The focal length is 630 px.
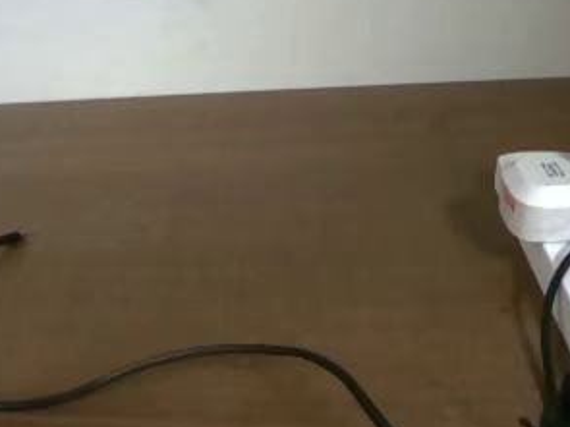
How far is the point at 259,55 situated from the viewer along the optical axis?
0.598m

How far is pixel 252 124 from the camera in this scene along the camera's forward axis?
555 millimetres

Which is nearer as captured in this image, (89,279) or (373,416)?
(373,416)

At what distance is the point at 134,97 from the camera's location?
2.033 feet

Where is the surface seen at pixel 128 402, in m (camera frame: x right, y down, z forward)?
(-0.076, 0.091, 0.308)

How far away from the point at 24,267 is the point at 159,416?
0.160 meters

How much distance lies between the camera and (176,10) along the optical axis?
0.573m

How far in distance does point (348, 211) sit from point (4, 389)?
238mm

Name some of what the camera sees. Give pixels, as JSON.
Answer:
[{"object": "cable", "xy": [207, 352]}]

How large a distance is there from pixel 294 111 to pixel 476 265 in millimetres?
252

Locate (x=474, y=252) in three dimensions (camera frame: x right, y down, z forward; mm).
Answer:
(115, 23, 391)

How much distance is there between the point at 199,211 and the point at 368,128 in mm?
177

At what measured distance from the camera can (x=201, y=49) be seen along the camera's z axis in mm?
594

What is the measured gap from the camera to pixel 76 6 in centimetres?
57.1

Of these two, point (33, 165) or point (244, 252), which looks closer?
point (244, 252)

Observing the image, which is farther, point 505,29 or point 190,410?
point 505,29

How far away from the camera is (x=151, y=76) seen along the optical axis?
0.610 metres

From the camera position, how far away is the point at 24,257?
40.9 cm
